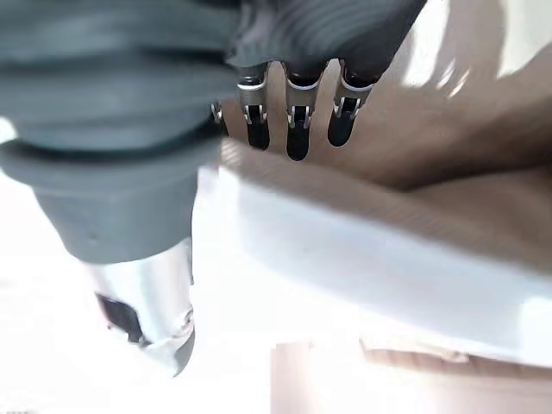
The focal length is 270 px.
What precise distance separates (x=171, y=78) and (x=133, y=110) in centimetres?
1.1

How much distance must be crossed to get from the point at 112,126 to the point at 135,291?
0.10 m

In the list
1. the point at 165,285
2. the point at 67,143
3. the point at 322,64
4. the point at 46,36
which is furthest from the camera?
the point at 165,285

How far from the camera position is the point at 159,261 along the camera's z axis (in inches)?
5.47

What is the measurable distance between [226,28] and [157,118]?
0.094 feet

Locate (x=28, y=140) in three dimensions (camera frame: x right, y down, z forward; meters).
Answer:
(-0.078, -0.027, 0.091)

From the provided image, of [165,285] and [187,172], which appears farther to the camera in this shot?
[165,285]

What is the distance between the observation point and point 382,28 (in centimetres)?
8.4

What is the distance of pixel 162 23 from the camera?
0.189 feet

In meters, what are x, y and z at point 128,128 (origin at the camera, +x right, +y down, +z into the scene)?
(-0.032, -0.022, 0.065)

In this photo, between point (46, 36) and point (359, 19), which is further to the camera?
point (359, 19)

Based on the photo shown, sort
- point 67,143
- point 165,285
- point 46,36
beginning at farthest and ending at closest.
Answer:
point 165,285, point 67,143, point 46,36

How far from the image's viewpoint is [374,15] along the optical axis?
8.0 centimetres

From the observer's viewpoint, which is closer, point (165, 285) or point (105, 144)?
point (105, 144)

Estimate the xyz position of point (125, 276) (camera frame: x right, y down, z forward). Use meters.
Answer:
(-0.069, 0.028, 0.138)

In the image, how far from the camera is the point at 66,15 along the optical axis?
0.06 meters

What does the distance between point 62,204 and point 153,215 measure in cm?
3.4

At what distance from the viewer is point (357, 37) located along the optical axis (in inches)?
3.38

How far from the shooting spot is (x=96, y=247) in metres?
0.12

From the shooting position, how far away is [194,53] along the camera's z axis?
6.6cm

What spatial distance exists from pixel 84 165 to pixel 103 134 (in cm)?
3.1

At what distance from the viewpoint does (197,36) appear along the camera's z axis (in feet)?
0.21

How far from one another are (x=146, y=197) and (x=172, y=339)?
0.12 m
